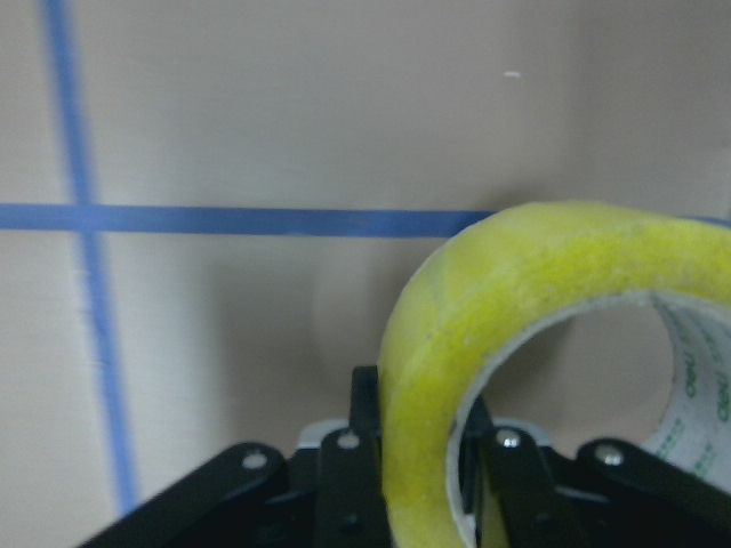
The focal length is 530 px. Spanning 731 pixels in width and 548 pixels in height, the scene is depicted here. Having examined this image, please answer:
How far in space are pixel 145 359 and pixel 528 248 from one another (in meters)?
0.162

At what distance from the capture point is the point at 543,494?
0.088 meters

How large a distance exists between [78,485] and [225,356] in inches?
3.54

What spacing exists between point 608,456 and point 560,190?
11.2 centimetres

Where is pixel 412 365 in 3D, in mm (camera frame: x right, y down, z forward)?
(9, 21, 121)

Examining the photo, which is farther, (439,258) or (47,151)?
(47,151)

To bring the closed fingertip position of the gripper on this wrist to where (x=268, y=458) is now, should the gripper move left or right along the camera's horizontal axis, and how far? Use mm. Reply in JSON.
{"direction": "left", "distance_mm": 33}

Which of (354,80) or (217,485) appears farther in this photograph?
(354,80)

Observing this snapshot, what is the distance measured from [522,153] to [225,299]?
12.3 cm

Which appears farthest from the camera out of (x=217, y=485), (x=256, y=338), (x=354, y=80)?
(x=256, y=338)

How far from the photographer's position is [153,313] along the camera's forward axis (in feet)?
0.681

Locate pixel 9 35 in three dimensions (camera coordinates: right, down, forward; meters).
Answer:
(-0.127, -0.082, 0.184)

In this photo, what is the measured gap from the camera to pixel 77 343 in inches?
8.31

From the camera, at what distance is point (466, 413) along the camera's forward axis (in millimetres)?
125

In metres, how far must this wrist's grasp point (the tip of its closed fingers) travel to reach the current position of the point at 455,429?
0.037

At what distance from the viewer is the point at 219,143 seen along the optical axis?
192mm

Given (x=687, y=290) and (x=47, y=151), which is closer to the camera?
(x=687, y=290)

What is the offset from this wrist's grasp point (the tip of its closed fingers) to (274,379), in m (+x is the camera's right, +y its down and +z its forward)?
(-0.051, 0.004, 0.054)

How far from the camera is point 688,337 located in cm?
16.4

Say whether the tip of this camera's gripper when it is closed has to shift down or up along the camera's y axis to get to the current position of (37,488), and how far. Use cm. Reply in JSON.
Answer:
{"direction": "down", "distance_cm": 5.3}

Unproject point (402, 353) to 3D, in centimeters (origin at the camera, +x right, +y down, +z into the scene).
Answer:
(0.7, 2.0, 13.0)

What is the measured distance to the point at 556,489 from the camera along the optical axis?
0.090 m

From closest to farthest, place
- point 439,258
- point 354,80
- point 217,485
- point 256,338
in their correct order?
point 217,485
point 439,258
point 354,80
point 256,338

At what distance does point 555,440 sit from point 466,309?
0.129 m

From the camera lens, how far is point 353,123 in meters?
0.189

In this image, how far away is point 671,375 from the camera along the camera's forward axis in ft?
0.684

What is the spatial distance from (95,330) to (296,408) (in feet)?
0.277
